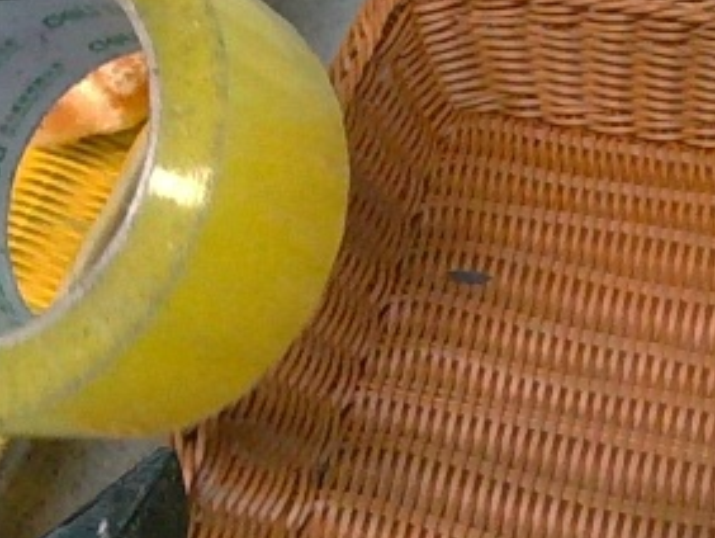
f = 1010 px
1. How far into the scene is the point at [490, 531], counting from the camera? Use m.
Estimated at 0.344 meters.
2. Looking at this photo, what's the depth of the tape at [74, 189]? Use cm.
Approximately 45.8 centimeters.
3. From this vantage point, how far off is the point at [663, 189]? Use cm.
It's about 40.5 centimeters away.
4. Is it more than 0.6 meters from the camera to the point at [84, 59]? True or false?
False
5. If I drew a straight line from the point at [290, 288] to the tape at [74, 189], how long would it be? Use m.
It's about 0.279 meters.
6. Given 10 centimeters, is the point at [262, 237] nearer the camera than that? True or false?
False
